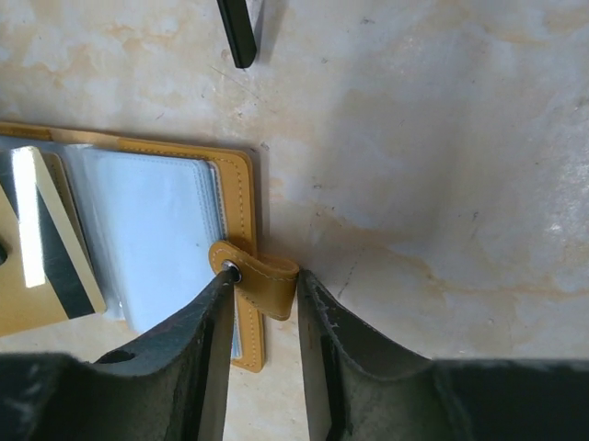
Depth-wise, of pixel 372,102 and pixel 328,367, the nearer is pixel 328,367.
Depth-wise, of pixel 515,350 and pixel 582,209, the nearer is pixel 582,209.
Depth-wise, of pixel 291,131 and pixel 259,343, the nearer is pixel 291,131.
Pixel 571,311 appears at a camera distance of 118 mm.
